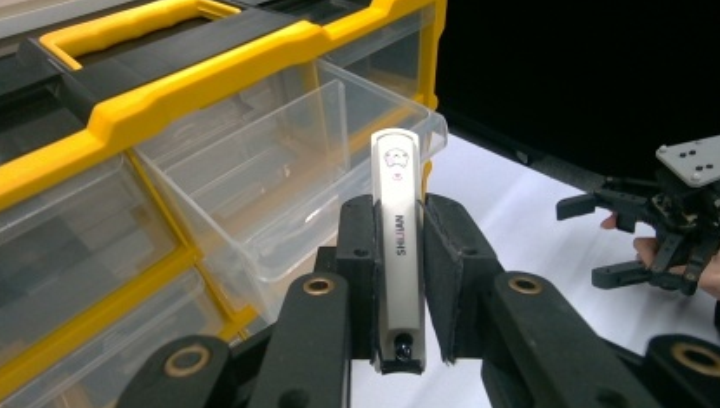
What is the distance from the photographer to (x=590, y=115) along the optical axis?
1.105m

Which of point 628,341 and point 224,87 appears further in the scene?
point 628,341

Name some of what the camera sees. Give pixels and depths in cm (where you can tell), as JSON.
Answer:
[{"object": "clear drawer", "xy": [278, 190]}, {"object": "slim white stick", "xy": [399, 231], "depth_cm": 9.1}]

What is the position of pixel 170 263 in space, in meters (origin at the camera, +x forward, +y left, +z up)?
(0.230, 0.116, -0.036)

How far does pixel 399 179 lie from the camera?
3.67 inches

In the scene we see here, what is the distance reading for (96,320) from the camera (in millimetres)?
208

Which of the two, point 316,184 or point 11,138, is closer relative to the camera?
point 11,138

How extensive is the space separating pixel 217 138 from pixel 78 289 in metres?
0.110

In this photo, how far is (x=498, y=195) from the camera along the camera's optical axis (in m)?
0.555

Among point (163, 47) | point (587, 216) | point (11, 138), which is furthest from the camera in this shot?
point (587, 216)

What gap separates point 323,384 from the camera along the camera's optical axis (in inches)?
2.00

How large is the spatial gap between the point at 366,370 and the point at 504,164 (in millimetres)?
391

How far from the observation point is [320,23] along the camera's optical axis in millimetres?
247

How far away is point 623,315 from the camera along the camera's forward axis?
415 millimetres

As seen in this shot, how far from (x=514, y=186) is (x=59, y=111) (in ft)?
1.772

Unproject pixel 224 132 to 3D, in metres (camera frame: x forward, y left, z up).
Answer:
(0.224, 0.081, 0.042)

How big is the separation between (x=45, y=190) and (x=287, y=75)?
143mm

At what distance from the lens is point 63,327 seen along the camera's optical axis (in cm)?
20.2
